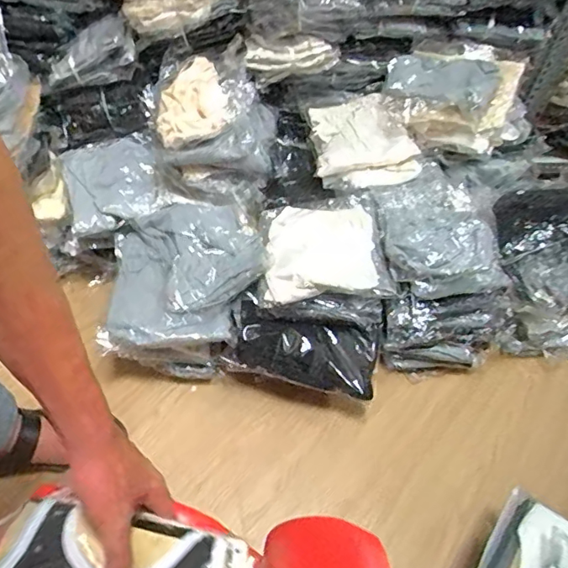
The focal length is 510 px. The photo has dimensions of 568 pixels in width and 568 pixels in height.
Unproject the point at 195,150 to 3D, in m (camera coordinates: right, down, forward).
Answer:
(-0.163, -0.244, 0.935)

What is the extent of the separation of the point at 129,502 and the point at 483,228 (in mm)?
713

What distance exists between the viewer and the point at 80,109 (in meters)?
1.075

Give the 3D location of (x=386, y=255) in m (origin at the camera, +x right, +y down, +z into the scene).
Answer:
(0.181, -0.050, 0.898)

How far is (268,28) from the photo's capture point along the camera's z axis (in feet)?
3.461

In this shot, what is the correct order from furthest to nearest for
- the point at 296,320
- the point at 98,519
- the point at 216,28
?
the point at 216,28 > the point at 296,320 > the point at 98,519

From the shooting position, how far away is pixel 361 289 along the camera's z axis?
32.59 inches

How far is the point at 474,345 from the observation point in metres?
0.936

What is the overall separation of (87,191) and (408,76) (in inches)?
28.00

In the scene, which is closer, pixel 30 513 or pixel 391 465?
pixel 30 513

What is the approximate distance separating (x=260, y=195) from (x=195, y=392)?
0.411m

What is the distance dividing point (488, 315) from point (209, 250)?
51.5cm

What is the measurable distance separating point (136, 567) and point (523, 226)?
0.790 metres

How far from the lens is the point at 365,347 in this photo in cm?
91.1

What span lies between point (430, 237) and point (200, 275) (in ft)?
1.345

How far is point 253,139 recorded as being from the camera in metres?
0.969

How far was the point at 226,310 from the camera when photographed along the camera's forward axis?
898 mm

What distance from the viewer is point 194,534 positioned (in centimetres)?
45.5

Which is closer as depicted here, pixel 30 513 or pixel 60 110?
pixel 30 513

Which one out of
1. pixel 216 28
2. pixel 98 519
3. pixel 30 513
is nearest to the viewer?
pixel 98 519

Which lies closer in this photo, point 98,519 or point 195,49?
point 98,519

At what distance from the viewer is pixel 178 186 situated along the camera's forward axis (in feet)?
3.366

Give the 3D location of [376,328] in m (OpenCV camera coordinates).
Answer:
(0.163, 0.080, 0.902)
